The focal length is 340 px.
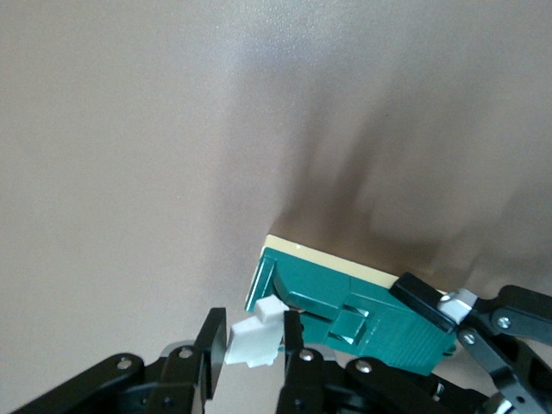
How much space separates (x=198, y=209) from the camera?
20.4cm

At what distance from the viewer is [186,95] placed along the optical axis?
0.589ft

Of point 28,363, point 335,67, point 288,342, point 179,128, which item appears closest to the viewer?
point 288,342

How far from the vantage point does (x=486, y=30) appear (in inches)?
5.98

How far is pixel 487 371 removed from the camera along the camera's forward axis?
6.26 inches

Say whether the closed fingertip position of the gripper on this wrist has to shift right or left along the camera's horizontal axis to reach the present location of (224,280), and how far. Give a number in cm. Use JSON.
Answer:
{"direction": "left", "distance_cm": 2.5}

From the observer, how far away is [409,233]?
0.632ft

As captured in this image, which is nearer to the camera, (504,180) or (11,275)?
(504,180)

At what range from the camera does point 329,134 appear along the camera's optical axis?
0.584ft

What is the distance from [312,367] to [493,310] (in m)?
0.099

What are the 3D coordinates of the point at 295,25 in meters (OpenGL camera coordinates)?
(0.008, 0.089, -0.161)

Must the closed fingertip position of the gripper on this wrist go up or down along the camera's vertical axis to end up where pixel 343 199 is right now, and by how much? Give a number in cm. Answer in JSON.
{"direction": "up", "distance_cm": 6.5}

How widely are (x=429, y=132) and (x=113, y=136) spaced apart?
0.175 meters

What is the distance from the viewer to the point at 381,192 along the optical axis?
186 millimetres

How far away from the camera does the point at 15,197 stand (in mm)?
216

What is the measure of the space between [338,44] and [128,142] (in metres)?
0.128

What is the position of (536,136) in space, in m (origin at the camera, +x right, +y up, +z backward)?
(0.130, 0.036, -0.166)

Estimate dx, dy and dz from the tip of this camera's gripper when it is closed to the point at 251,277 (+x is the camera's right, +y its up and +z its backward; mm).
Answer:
(-7, 15, -53)

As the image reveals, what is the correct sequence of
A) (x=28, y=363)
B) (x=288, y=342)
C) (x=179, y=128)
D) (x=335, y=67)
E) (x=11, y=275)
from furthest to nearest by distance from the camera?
(x=28, y=363) > (x=11, y=275) > (x=179, y=128) > (x=335, y=67) > (x=288, y=342)

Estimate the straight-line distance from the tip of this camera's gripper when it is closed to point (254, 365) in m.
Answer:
0.019

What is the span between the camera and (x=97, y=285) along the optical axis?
9.27 inches

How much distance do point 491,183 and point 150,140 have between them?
189 mm

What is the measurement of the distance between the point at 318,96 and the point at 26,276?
0.789ft

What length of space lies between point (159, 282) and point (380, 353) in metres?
0.148

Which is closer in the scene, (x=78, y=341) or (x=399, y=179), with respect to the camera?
(x=399, y=179)

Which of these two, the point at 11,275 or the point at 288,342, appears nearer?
the point at 288,342

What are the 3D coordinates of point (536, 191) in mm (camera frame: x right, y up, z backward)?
(137, 9, -175)
